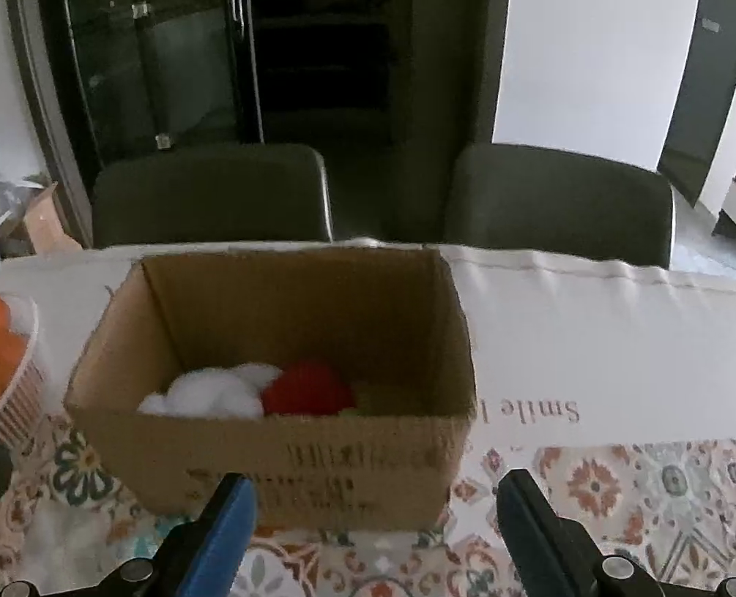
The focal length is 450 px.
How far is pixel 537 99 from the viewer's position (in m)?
1.19

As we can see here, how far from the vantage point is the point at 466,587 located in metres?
0.27

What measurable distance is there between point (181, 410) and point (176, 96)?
1.39 m

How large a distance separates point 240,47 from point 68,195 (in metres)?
0.87

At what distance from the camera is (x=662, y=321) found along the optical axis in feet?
1.59

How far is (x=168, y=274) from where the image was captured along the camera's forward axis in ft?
1.07

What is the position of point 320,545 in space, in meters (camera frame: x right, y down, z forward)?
(-0.036, 0.182, 0.299)

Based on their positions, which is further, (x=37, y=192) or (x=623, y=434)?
(x=37, y=192)

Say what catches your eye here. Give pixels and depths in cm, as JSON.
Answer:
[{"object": "open cardboard box", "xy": [296, 459], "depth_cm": 22.6}]

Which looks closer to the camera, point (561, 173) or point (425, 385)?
point (425, 385)

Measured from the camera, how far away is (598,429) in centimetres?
37.3

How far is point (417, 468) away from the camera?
0.23 m

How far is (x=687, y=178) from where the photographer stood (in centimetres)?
244.0

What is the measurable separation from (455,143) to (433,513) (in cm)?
143.4

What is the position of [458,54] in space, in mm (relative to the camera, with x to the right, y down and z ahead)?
(284, -800, 1290)

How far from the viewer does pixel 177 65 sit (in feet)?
4.12

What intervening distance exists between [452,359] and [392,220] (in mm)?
1505

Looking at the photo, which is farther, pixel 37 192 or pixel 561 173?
pixel 37 192
